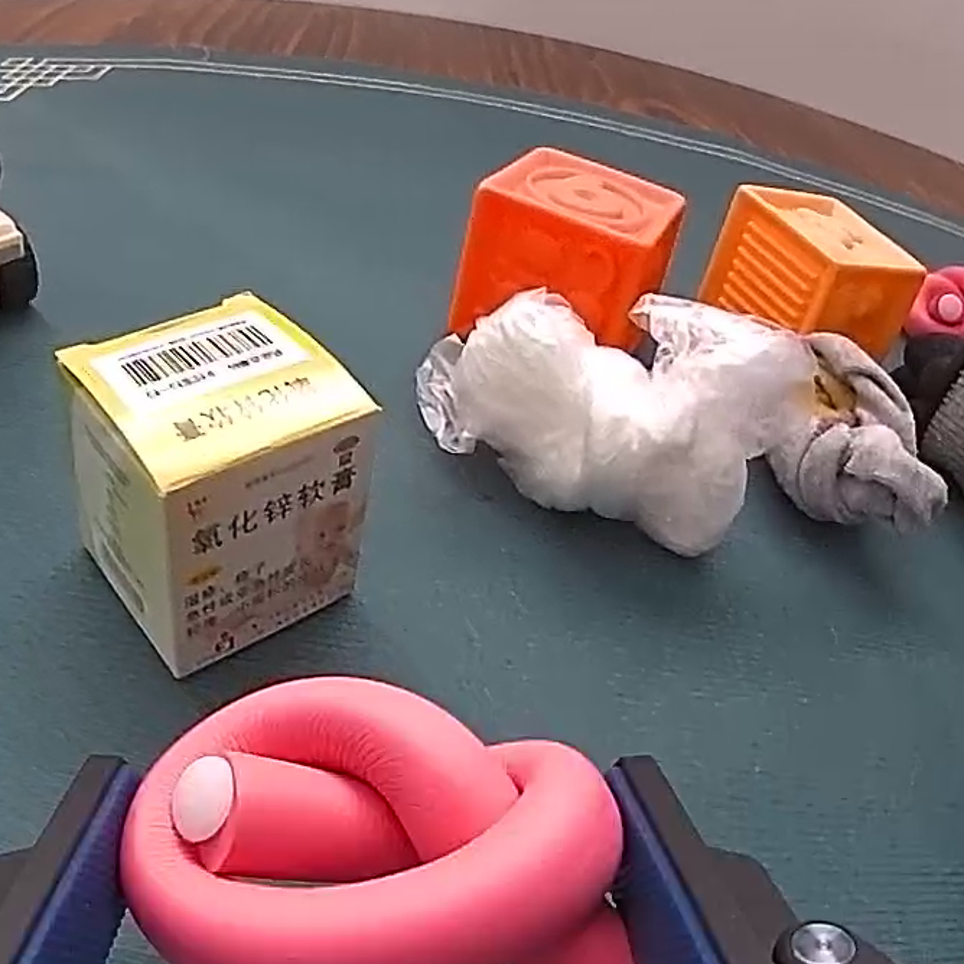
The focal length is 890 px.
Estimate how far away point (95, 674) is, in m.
0.173
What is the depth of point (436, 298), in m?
0.296
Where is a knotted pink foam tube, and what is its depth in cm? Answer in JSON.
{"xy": [448, 860], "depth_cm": 9.4}
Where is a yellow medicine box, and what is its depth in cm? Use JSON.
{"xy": [224, 437], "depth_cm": 14.6}
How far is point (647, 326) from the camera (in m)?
0.202
